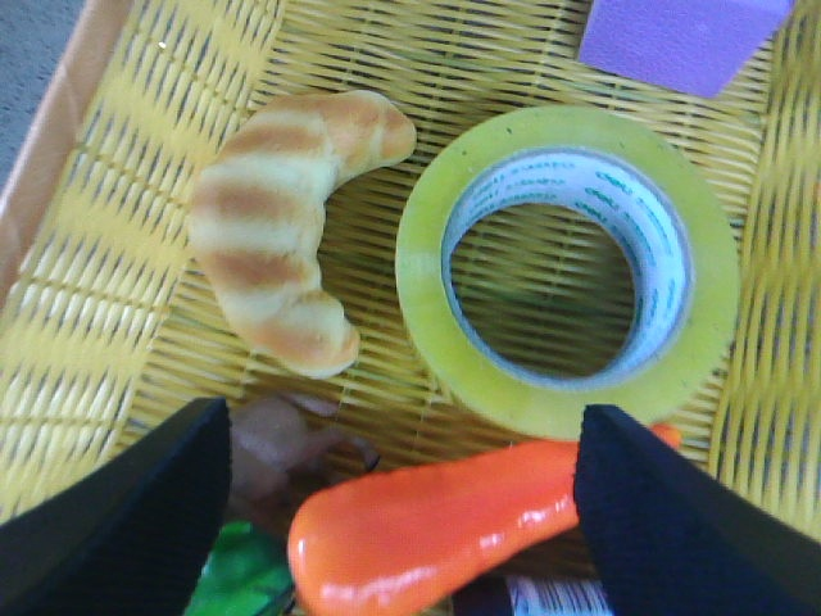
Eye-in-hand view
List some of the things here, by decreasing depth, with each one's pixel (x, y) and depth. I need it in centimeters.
purple block: [689, 46]; 23.9 cm
yellow woven basket: [109, 326]; 22.3 cm
toy croissant: [257, 216]; 21.9 cm
clear tape roll: [674, 234]; 21.2 cm
orange toy carrot: [399, 542]; 19.1 cm
green plastic object: [245, 573]; 18.4 cm

